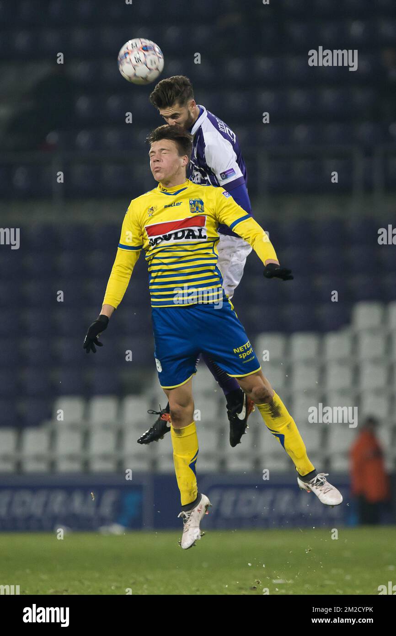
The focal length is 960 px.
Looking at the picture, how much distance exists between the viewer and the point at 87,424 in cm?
1141

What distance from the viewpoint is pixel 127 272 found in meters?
5.75

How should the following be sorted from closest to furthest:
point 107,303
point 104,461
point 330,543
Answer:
point 107,303, point 330,543, point 104,461

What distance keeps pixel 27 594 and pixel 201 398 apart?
5697 millimetres

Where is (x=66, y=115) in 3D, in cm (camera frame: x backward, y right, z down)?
(-1263, -172, -266)

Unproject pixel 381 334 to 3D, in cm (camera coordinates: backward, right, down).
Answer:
(-1166, 222, 20)

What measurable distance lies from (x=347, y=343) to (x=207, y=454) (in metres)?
2.22

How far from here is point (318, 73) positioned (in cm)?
1267

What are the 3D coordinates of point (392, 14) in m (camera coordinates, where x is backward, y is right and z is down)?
(-13.02, 2.63, -4.11)

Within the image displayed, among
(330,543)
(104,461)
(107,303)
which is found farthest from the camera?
(104,461)

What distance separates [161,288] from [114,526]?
5813 mm

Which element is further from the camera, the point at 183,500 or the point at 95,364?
the point at 95,364

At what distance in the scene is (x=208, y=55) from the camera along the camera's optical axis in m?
12.9

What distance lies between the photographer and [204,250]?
5.55 m

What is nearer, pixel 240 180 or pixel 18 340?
pixel 240 180

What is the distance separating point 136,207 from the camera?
566cm

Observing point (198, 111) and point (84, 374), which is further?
point (84, 374)

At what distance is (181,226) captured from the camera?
552 cm

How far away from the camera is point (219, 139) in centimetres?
588

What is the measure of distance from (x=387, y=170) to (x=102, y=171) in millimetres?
3600

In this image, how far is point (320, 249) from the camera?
38.9 ft

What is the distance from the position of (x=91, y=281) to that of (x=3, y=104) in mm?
3235

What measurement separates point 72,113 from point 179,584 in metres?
7.95
